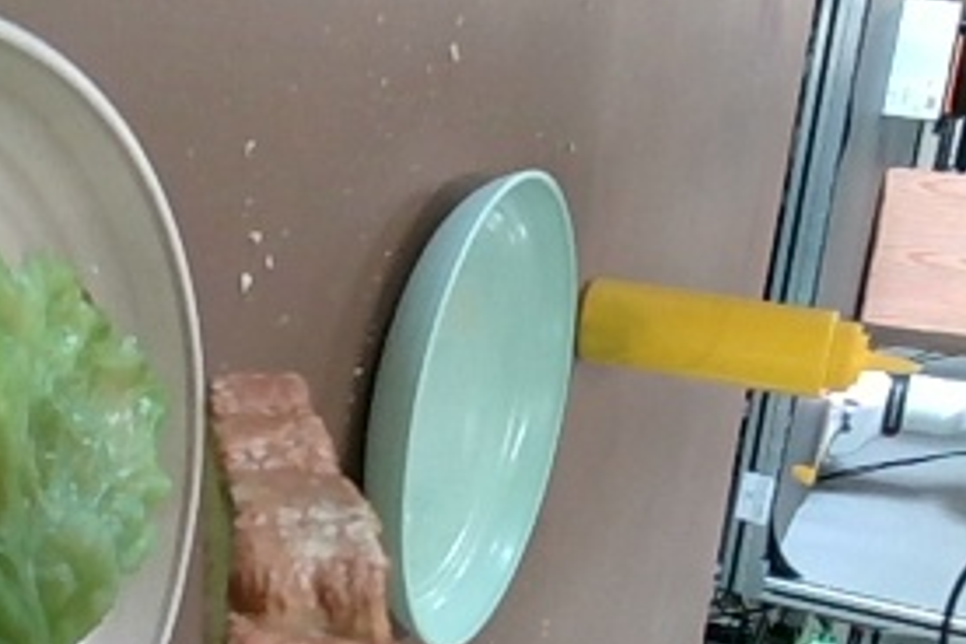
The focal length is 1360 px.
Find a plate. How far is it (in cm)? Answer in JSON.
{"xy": [470, 383], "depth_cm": 57.7}
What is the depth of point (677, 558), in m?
1.273
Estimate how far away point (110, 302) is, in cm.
30.4
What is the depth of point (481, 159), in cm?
55.1
